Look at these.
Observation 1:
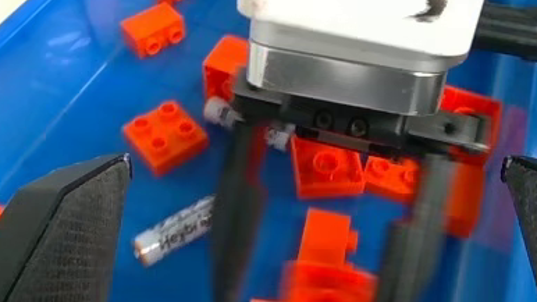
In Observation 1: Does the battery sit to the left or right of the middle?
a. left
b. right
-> a. left
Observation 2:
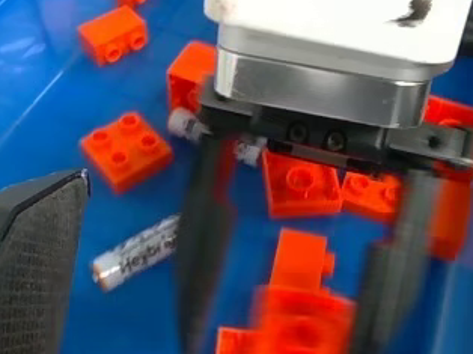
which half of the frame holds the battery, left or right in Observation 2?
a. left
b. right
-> a. left
